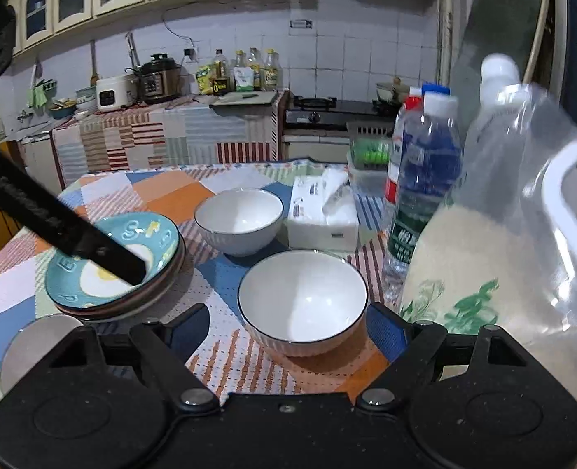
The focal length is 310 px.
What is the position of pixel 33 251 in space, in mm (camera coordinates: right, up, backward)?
(-475, -29, -427)

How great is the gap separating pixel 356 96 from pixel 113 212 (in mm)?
1484

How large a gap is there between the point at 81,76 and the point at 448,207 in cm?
227.5

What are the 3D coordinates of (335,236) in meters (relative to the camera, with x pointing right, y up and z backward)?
(0.062, -0.003, -0.403)

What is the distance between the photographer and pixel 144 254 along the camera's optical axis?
0.383 metres

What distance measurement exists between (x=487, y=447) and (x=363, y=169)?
1.659 feet

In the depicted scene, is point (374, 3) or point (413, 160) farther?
point (374, 3)

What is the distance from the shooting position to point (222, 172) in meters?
0.654

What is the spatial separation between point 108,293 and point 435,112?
39.5 cm

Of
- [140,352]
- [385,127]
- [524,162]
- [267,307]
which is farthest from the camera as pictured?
[385,127]

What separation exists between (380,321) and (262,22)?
5.775 ft

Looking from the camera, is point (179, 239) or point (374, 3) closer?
point (179, 239)

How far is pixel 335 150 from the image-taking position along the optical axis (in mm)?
1363

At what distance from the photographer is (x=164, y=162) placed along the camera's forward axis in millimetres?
1431

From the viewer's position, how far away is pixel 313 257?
32.0cm

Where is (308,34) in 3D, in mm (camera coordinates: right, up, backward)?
(110, 1094, -1418)

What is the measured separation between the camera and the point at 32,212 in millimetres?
89

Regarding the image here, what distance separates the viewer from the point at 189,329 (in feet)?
0.355

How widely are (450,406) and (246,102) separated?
1.361 meters

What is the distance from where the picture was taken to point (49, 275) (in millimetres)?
311

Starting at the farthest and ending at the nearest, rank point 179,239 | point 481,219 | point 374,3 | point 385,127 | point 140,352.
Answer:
1. point 374,3
2. point 385,127
3. point 179,239
4. point 481,219
5. point 140,352

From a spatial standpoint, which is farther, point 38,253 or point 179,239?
point 38,253

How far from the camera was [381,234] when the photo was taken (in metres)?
0.447
